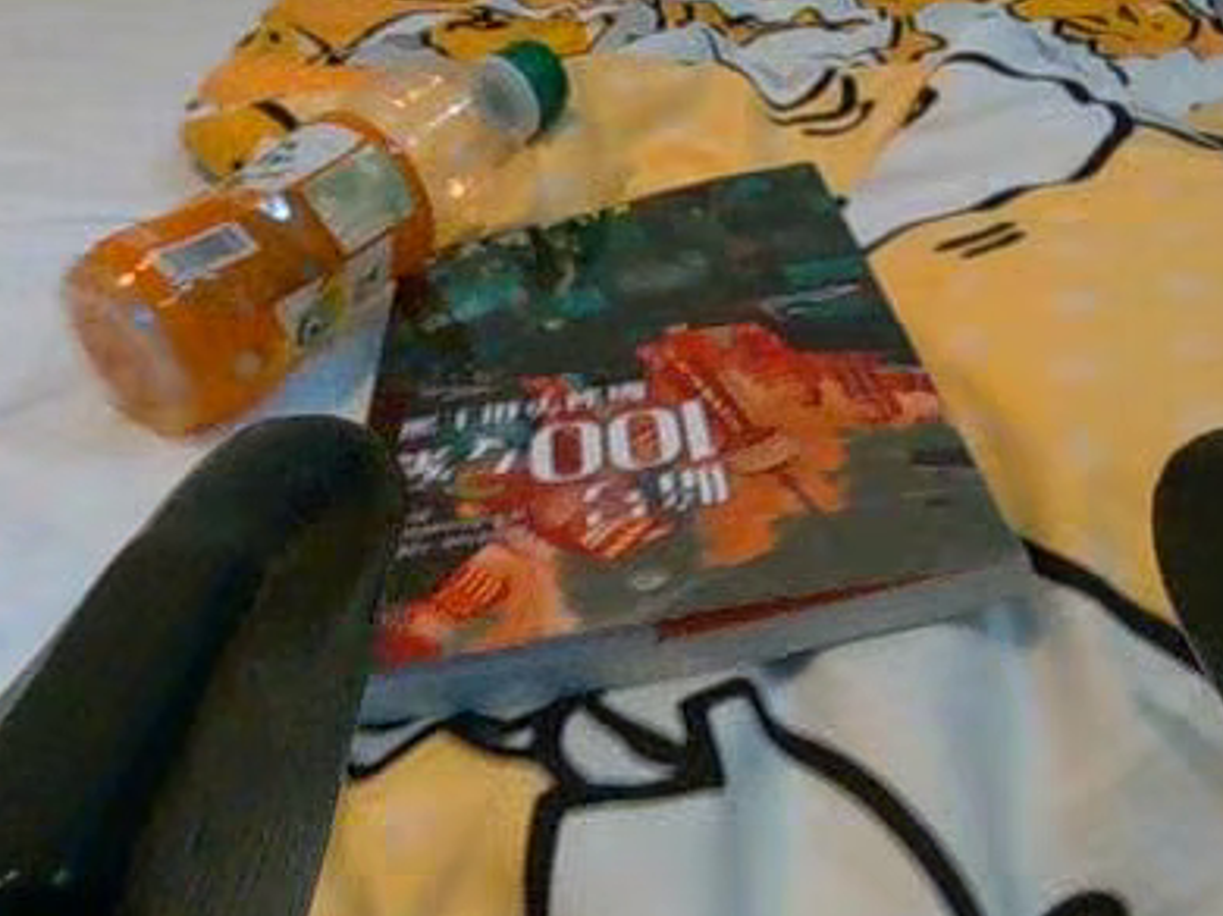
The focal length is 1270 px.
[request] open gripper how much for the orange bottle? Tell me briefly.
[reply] Approximately 50 mm.
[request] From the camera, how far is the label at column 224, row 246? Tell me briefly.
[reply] Estimated at 326 mm.
